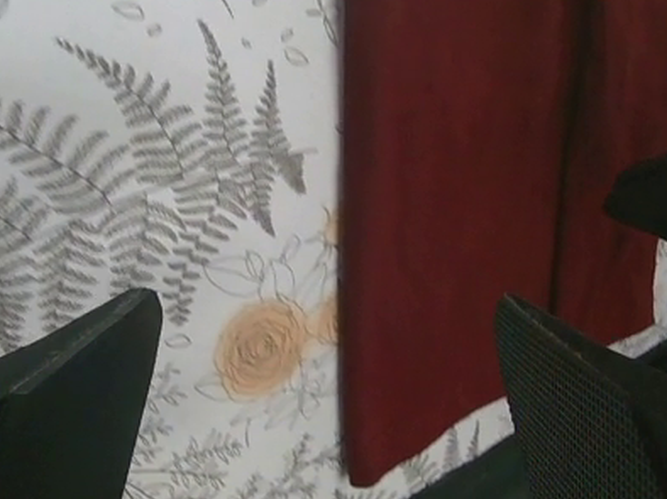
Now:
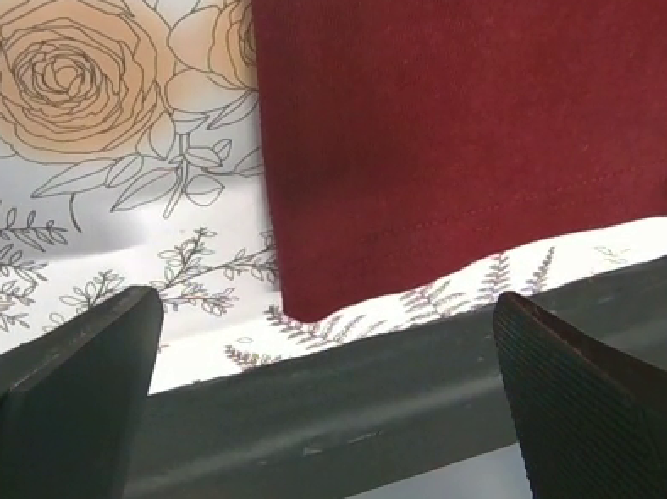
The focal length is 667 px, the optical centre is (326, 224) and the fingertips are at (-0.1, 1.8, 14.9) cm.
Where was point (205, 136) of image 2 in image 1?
[314, 373]
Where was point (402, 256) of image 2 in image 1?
[414, 418]
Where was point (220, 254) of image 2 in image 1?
[313, 451]
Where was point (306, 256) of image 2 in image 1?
[364, 426]
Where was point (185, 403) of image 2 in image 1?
out of view
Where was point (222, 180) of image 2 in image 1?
[319, 399]
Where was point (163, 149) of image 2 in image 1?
[294, 384]
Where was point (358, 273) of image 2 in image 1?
[391, 435]
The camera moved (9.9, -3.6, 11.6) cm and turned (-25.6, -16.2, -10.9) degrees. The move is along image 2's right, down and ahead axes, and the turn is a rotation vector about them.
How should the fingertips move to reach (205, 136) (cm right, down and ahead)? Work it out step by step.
Same point in image 1: (314, 373)
Lens distortion: small
Without the rotation = (314, 373) rotated by (25.6, 16.2, 10.9) degrees = (509, 83)
Disparity in x = 509 − 205 = 304 px
Pixels from centre = 509 − 326 = 183 px
Depth = (focal length × move right − pixels from centre × move ahead) / disparity = (667 × 9.9 − 183 × 11.6) / 304 = (6603.3 − 2122.8) / 304 = 4480.5 / 304 = 14.7 cm
Right of the camera = (x − centre x) × depth / focal length = (205 − 326) × 14.7 / 667 = -2.7 cm
Down from the camera = (y − centre y) × depth / focal length = (136 − 224) × 14.7 / 667 = -1.9 cm
From the fingertips = (right, down, depth) − fingertips = (-2.7, -1.9, 14.7) − (-0.1, 1.8, 14.9) = (-2.6, -3.7, -0.2) cm
Would closing now pinch that exact spot? no
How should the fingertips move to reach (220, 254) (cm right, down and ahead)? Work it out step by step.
Same point in image 1: (313, 451)
Lens distortion: small
Without the rotation = (313, 451) rotated by (25.6, 16.2, 10.9) degrees = (490, 158)
Disparity in x = 490 − 220 = 270 px
Pixels from centre = 490 − 326 = 164 px
Depth = (focal length × move right − pixels from centre × move ahead) / disparity = (667 × 9.9 − 164 × 11.6) / 270 = (6603.3 − 1902.4) / 270 = 4700.9 / 270 = 17.4 cm
Right of the camera = (x − centre x) × depth / focal length = (220 − 326) × 17.4 / 667 = -2.8 cm
Down from the camera = (y − centre y) × depth / focal length = (254 − 224) × 17.4 / 667 = 0.8 cm
From the fingertips = (right, down, depth) − fingertips = (-2.8, 0.8, 17.4) − (-0.1, 1.8, 14.9) = (-2.7, -1.0, 2.5) cm
Would closing now pinch that exact spot? no
